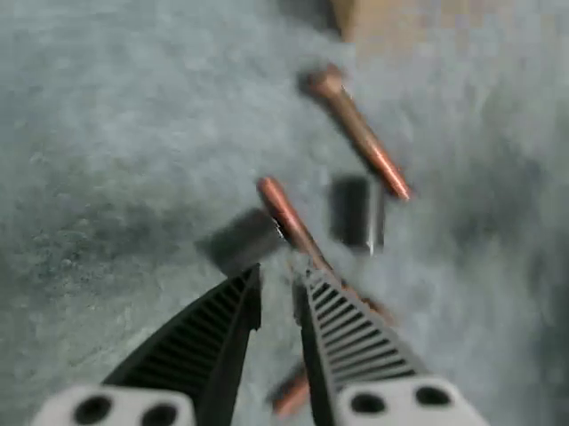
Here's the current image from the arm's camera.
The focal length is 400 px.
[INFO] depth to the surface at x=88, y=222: 20.7 cm
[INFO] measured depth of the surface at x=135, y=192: 20.5 cm
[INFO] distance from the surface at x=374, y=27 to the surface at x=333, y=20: 2.1 cm
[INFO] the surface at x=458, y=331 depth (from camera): 19.2 cm
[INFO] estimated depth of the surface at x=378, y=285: 19.5 cm
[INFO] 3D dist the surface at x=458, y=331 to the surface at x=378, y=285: 4.3 cm
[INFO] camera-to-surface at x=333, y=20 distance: 20.2 cm
